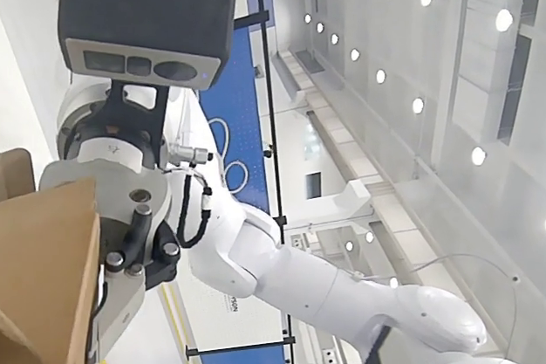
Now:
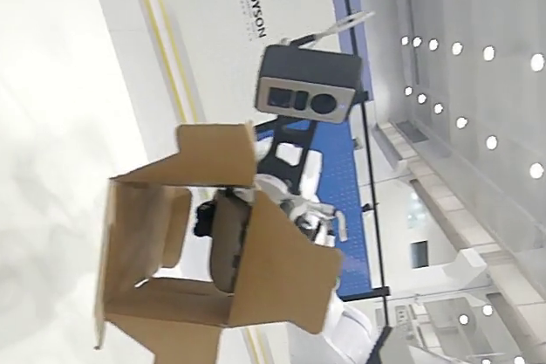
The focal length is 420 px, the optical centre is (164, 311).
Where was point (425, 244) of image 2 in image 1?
[318, 176]
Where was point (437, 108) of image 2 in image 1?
[333, 39]
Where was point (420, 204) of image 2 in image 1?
[315, 136]
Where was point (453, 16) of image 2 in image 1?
out of view
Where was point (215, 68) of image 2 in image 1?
out of view
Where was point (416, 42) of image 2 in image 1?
out of view
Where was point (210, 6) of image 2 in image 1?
out of view
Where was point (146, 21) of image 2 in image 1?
out of view
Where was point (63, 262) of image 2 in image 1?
out of view
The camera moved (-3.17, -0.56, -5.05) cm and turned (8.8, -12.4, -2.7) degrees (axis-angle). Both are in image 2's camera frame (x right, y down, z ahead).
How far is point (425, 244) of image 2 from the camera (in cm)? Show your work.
Same point in image 1: (318, 176)
Lens distortion: too large to triangulate
Depth ≈ 564.6 cm
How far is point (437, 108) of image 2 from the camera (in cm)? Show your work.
Same point in image 1: (333, 39)
Lens distortion: too large to triangulate
Depth ≈ 591.1 cm
